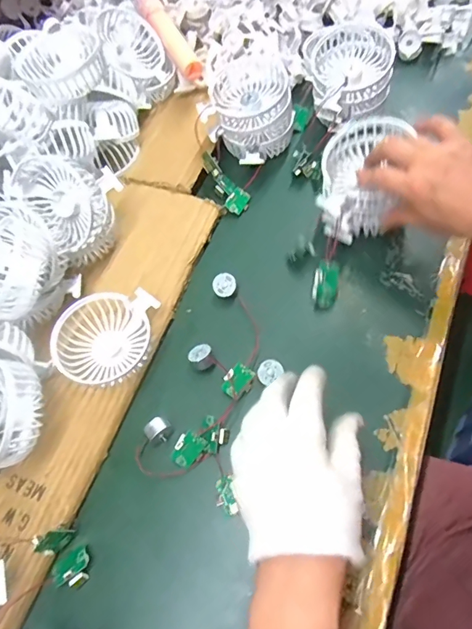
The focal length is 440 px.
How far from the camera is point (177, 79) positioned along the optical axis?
582 mm

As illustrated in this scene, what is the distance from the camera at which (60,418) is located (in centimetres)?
39.7

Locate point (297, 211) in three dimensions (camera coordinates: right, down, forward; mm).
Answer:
(67, -112, 479)

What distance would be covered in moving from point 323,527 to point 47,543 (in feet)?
0.745

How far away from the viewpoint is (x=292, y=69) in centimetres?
59.1

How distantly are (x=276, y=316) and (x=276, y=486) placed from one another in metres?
0.191

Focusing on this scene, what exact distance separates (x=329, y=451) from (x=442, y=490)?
0.271m

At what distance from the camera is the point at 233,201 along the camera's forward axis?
1.645 feet

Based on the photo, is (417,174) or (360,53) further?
(360,53)

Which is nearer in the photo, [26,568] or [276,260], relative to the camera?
[26,568]

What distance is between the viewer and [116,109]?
51.5 cm

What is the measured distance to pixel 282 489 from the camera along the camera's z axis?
263mm

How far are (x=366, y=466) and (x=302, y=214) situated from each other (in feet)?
0.862

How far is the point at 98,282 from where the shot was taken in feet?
1.489

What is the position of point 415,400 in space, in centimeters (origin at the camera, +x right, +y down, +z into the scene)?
(15.3, 7.4, 37.2)

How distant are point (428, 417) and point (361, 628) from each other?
0.537ft

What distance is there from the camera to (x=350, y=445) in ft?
0.925

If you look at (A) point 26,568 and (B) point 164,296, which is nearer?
(A) point 26,568

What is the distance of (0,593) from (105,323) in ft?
0.755

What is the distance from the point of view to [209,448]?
37.1 centimetres

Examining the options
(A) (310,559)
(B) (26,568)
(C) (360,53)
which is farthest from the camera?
(C) (360,53)

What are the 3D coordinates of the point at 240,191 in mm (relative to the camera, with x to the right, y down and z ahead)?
(5, -139, 503)

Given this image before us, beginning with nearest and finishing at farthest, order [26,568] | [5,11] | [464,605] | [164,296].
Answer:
[464,605], [26,568], [164,296], [5,11]
